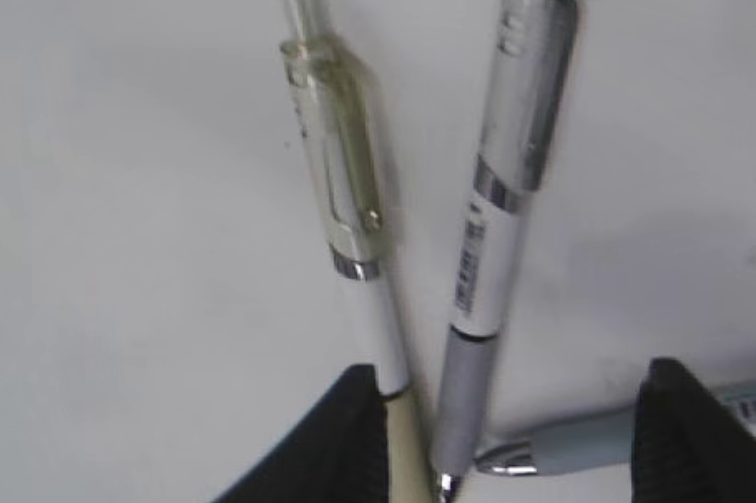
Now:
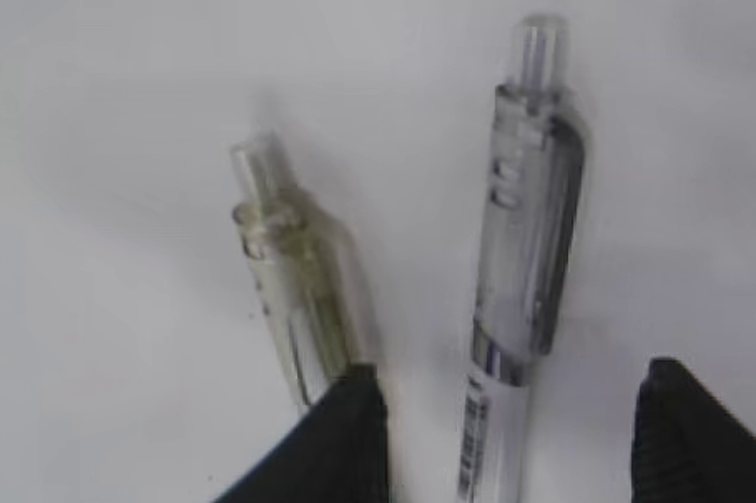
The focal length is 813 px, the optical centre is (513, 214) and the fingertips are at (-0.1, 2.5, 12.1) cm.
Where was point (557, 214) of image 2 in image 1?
[552, 68]
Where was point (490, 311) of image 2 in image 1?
[492, 146]
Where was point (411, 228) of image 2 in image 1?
[428, 73]
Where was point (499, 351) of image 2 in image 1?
[497, 182]
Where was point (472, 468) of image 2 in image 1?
[468, 281]
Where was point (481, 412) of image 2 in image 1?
[479, 233]
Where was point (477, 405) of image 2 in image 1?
[476, 227]
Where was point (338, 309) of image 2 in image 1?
[364, 139]
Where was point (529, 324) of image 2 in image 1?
[523, 163]
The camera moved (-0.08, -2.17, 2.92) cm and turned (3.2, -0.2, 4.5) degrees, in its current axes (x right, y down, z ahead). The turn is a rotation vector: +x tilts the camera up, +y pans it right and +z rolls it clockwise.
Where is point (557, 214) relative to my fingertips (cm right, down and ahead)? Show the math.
Same point in image 1: (552, 68)
Lens distortion: small
With the camera's turn undone = (552, 68) rotated by (-3.2, 0.2, -4.5) degrees = (545, 112)
Shift in y = 112 - 214 = -102 px
Pixels from centre = 112 - 214 = -102 px
Depth = (focal length * move down - pixels from centre * move ahead) / shift = (813 * (-2.17) - (-102) * 2.92) / (-102) = (-1764.21 - (-297.84)) / (-102) = -1466.37 / (-102) = 14.4 cm
Right of the camera = (x - centre x) * depth / focal length = (557 - 513) * 14.4 / 813 = 0.8 cm
Down from the camera = (y - centre y) * depth / focal length = (214 - 214) * 14.4 / 813 = 0.0 cm
Offset = (right, down, depth) - fingertips = (0.8, 0.0, 14.4) - (-0.1, 2.5, 12.1) = (0.9, -2.5, 2.3) cm
Is that point where the fingertips would close? no
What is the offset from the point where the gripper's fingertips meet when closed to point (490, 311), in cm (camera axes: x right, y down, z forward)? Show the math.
Same point in image 1: (492, 146)
Lens distortion: small
With the camera's turn undone = (492, 146) rotated by (-3.2, 0.2, -4.5) degrees = (491, 193)
Shift in y = 193 - 311 = -118 px
Pixels from centre = 193 - 214 = -21 px
Depth = (focal length * move down - pixels from centre * move ahead) / shift = (813 * (-2.17) - (-21) * 2.92) / (-118) = (-1764.21 - (-61.32)) / (-118) = -1702.89 / (-118) = 14.4 cm
Right of the camera = (x - centre x) * depth / focal length = (490 - 513) * 14.4 / 813 = -0.4 cm
Down from the camera = (y - centre y) * depth / focal length = (311 - 214) * 14.4 / 813 = 1.7 cm
Offset = (right, down, depth) - fingertips = (-0.4, 1.7, 14.4) - (-0.1, 2.5, 12.1) = (-0.3, -0.8, 2.3) cm
Is that point where the fingertips would close? no
